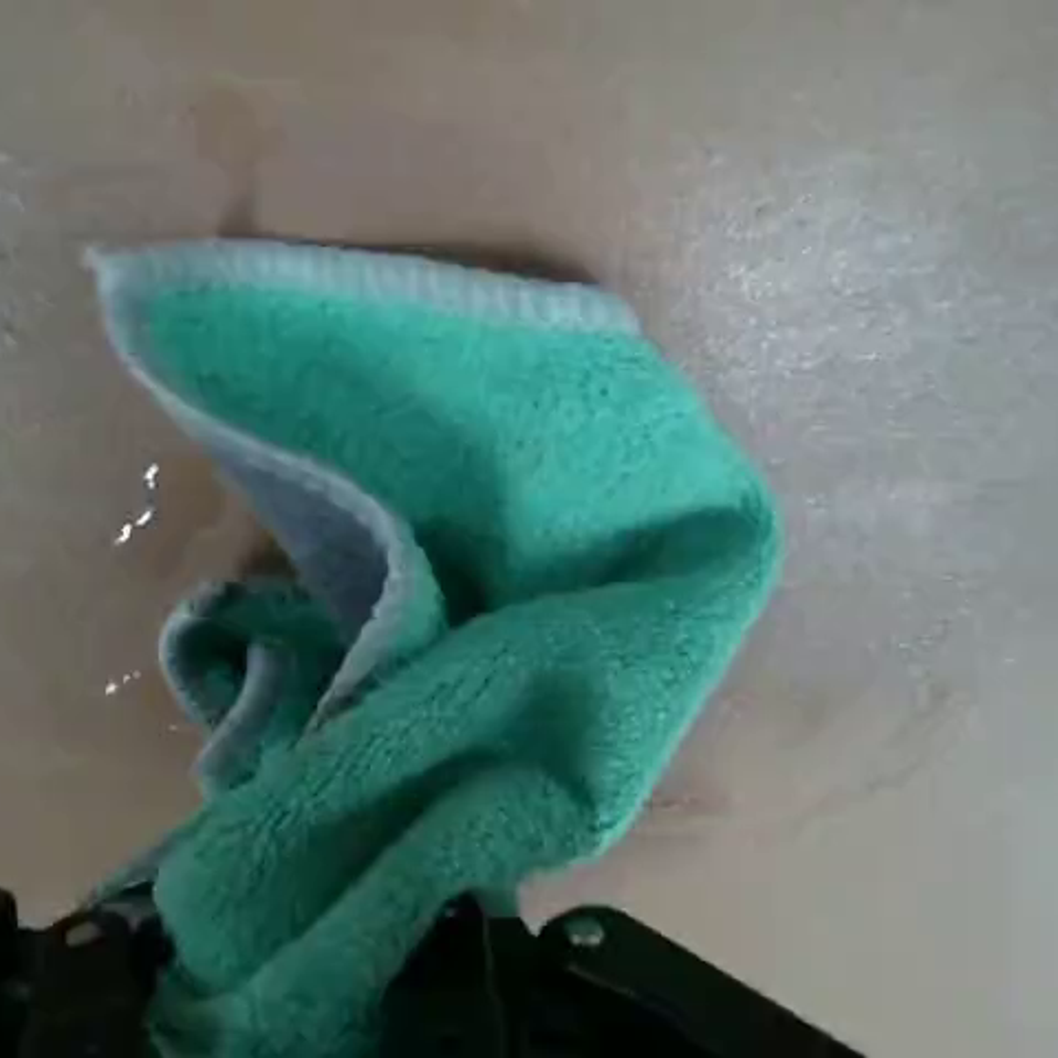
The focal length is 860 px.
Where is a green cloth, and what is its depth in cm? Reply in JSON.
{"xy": [519, 519], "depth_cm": 12.0}
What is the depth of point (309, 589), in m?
0.13
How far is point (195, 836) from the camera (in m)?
0.10
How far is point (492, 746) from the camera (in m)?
0.11
